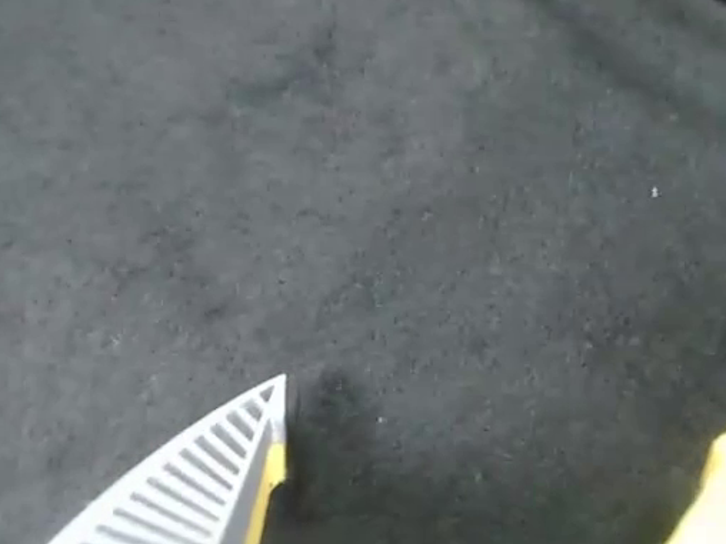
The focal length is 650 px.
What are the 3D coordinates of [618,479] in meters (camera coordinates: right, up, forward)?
(0.051, -0.041, 0.132)

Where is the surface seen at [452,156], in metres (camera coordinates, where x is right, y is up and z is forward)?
(0.019, 0.025, 0.140)

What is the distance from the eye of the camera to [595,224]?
14.0 centimetres

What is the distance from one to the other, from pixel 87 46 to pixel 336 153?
0.058 meters

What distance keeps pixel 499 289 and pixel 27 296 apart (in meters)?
0.099

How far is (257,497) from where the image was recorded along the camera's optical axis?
0.101 meters

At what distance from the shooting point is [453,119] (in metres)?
0.140

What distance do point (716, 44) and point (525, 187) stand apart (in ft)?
0.178

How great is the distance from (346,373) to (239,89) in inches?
2.54

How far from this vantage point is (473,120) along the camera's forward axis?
0.140 m

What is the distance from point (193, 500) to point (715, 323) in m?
0.110

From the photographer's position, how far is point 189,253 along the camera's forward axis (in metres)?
0.136

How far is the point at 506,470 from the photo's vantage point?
129mm

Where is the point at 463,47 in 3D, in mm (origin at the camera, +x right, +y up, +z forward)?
(21, 47, 139)

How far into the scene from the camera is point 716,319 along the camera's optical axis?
13.8 cm

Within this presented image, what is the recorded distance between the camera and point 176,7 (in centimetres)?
14.1

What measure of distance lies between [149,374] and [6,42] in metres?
0.078

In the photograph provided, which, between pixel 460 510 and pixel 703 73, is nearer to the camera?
pixel 460 510

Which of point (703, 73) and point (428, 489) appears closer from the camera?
point (428, 489)

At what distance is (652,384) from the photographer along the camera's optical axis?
13.5cm
